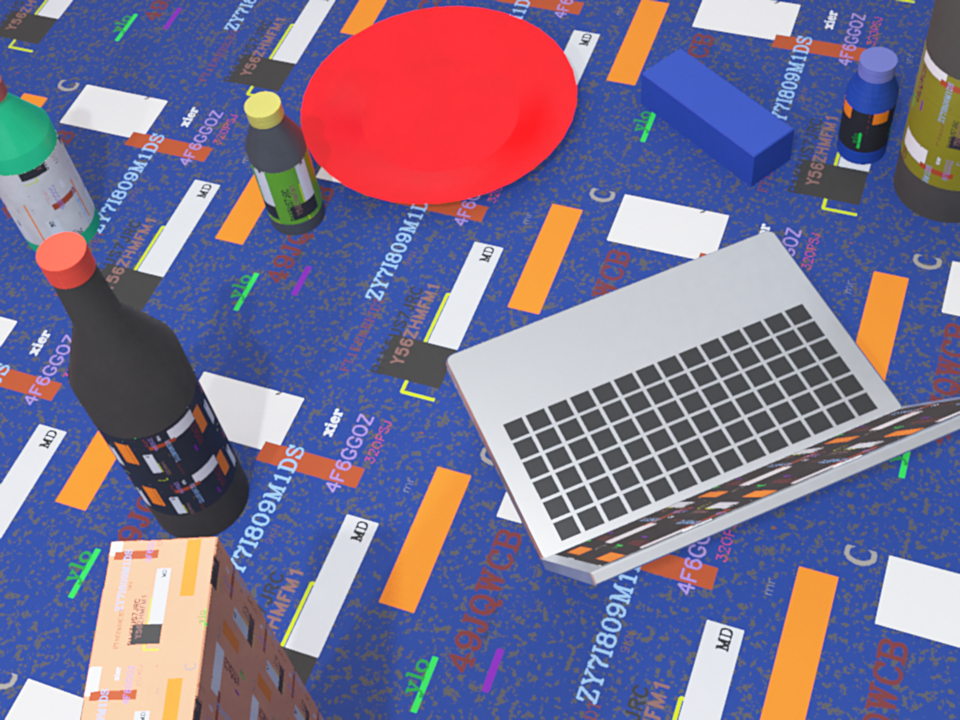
<question>Can you tell whether the block near [716, 117] is broader than 11 centimeters?</question>
<answer>no</answer>
<question>Judging by the image, how wide do you think the bottle near [282, 167] is? Answer in cm. A rough figure will do. Tell me briefly.</question>
<answer>roughly 5 centimeters</answer>
<question>Let me know the length of the block near [716, 117]. Answer in cm. A rough figure will do. Tell me briefly.</question>
<answer>About 15 centimeters.</answer>
<question>Say how far the laptop near [681, 409] is from the plate near [438, 105]. Answer in cm. A rough figure will do. Tell me briefly.</question>
<answer>I'd say 41 centimeters.</answer>
